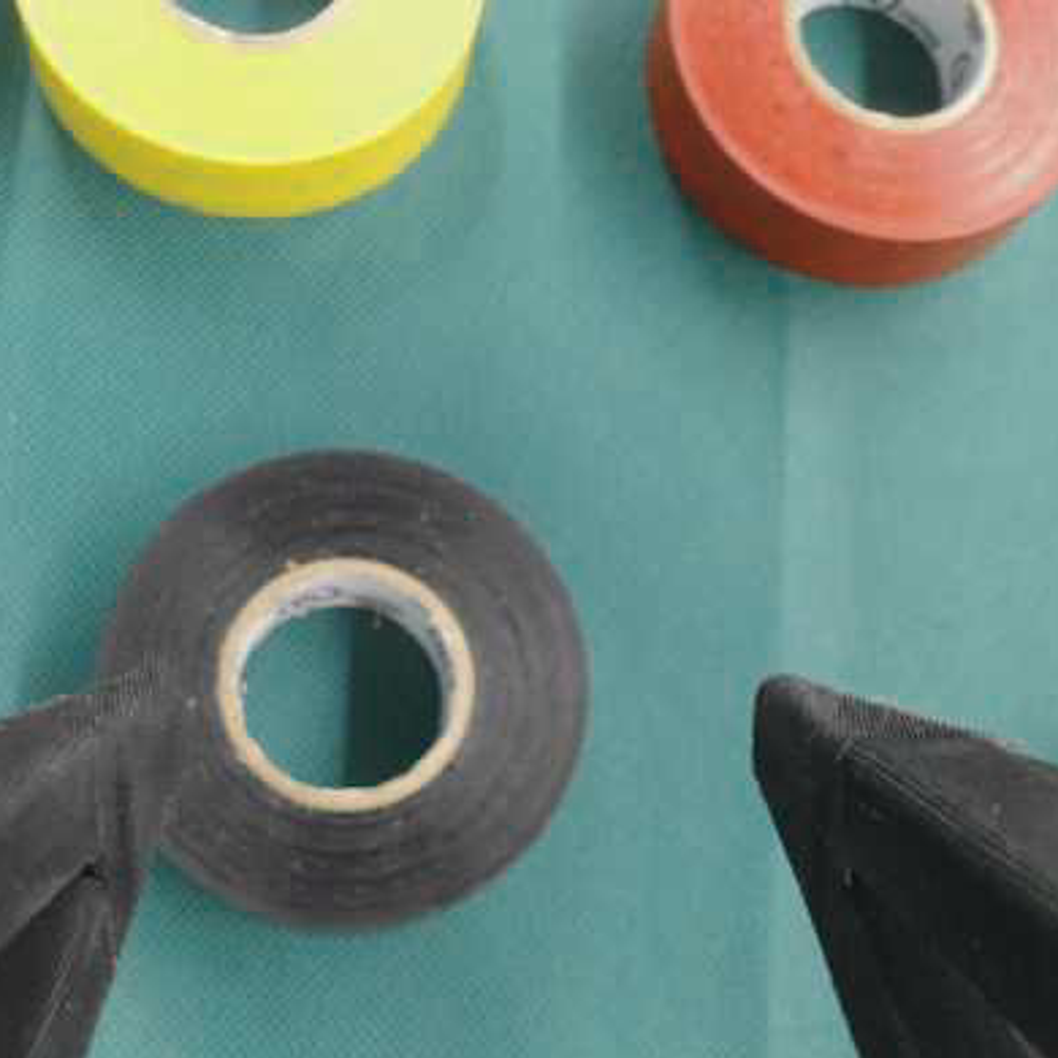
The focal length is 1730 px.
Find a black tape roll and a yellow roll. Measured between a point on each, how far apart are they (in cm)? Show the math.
Black tape roll: at (316, 530), depth ≈ 24.7 cm
Yellow roll: at (226, 123), depth ≈ 25.9 cm
Difference in the image plane ≈ 6.4 cm
Depth difference = 25.9 - 24.7 = 1.2 cm
Total distance = √(difference in the image plane² + depth difference²) = √(6.4² + 1.2²) = 6.5 cm
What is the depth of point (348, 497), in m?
0.249
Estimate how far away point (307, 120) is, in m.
0.261
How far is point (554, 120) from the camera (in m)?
0.286
